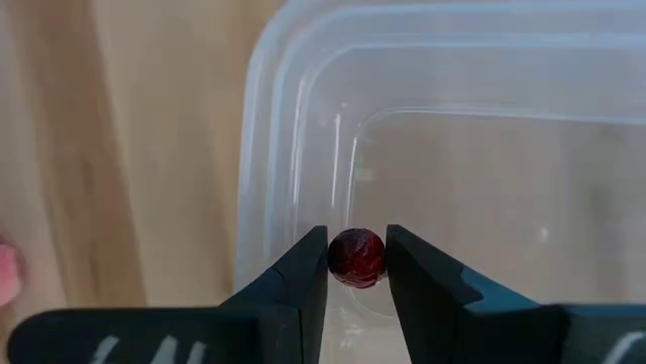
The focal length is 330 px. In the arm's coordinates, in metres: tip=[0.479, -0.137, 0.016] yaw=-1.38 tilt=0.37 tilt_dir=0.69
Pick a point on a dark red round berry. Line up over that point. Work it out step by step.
Dark red round berry: at (355, 251)
Where the gripper would land: (357, 240)
Offset right in the picture ≈ 0.001 m
Offset up in the picture ≈ -0.001 m
Picture right, in the arm's axes = (cos(yaw), sin(yaw)) = (cos(-1.38), sin(-1.38)) = (0.190, -0.982)
Picture up, in the arm's axes = (-sin(yaw), cos(yaw)) = (0.982, 0.190)
Move = offset right · picture right + offset up · picture up = 0.001 · (0.190, -0.982) + (-0.001) · (0.982, 0.190) = (-0.001, -0.001) m
Goal = tip + move = (0.479, -0.137) + (-0.001, -0.001) = (0.478, -0.138) m
Length of the move = √((-0.001)² + (-0.001)²) = 0.001 m
Lined up before moving (within 0.02 m)? 0.001 < 0.02, so yes
